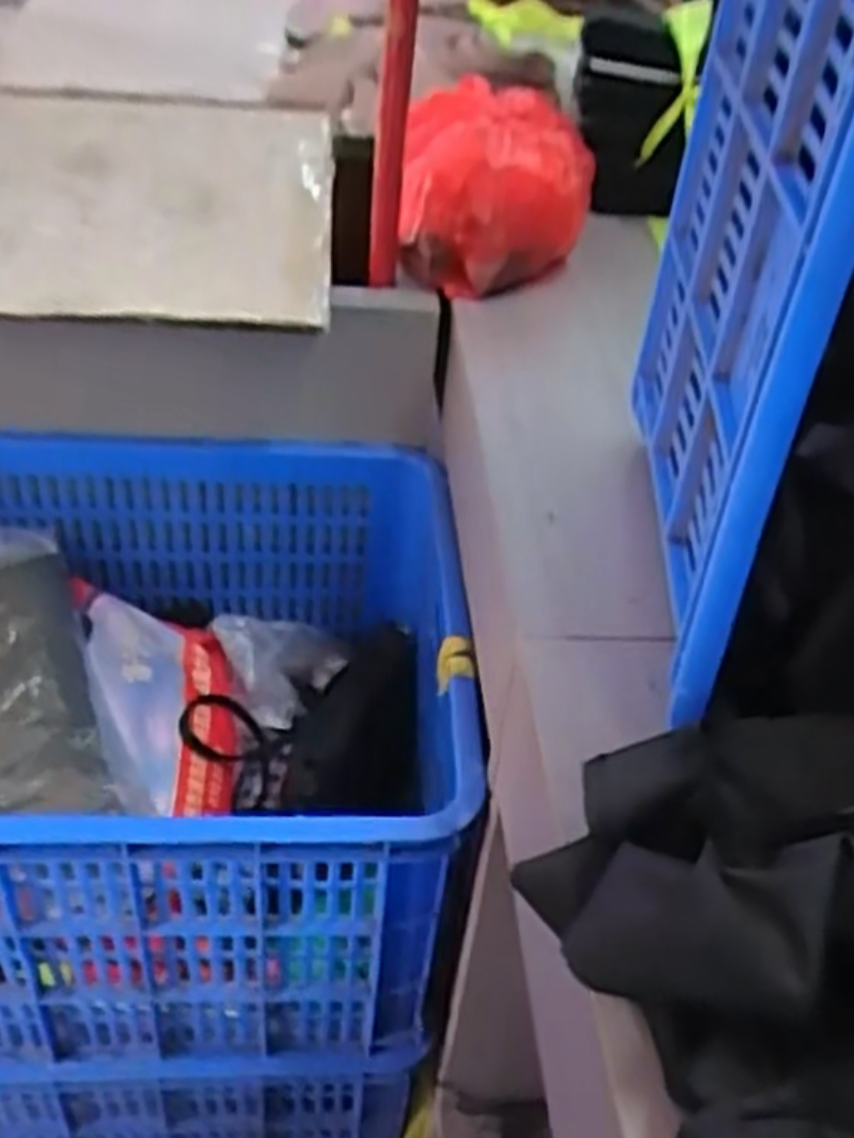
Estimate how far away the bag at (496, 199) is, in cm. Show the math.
Endpoints: (476, 75), (476, 298)
Real size ≈ 19.5 cm
Apparent size = 298 − 75 = 223 px
Focal length ≈ 1120 px
Distance from the camera = focal length × real size / apparent size = 1120 × 19.5 / 223 = 97.9 cm
